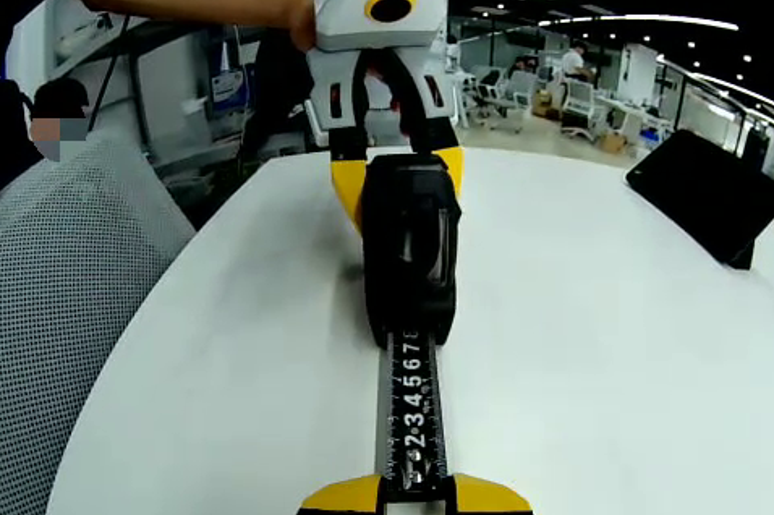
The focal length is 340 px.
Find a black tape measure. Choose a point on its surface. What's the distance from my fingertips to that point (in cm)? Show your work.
Where the fingertips would meet: pixel (427, 463), depth ≈ 12.5 cm
Black tape measure: pixel (415, 457), depth ≈ 11.8 cm
Ahead = object depth - fingertip depth = 11.8 - 12.5 = -0.7 cm
Right of the fingertips ≈ -0.5 cm
Down from the fingertips ≈ -0.6 cm
Total distance = √(ahead² + right² + down²) = √((-0.7)² + (-0.5)² + (-0.6)²) = 1.0 cm
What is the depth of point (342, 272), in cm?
23.1
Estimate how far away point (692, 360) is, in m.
0.17
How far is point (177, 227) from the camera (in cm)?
27.7
